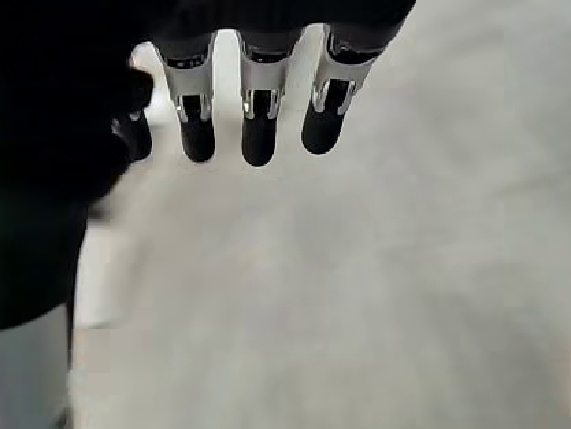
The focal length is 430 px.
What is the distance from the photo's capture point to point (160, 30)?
67 millimetres

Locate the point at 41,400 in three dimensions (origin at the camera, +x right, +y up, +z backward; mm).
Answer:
(-40, -31, -65)

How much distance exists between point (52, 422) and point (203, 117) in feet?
0.420

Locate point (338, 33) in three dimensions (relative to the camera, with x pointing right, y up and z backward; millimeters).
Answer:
(11, 38, -100)

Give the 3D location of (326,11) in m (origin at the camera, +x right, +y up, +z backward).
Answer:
(0.007, 0.038, -0.088)

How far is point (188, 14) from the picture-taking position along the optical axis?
74mm

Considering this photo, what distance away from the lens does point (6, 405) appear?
0.192 feet

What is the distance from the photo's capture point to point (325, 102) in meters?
0.165

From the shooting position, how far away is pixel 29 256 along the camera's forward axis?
0.174 feet

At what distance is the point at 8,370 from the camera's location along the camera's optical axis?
5.7 cm

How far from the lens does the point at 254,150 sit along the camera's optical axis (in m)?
0.204

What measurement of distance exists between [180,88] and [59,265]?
0.109m

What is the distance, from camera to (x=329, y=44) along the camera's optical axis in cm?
13.5

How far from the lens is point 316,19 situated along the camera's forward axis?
0.090 metres
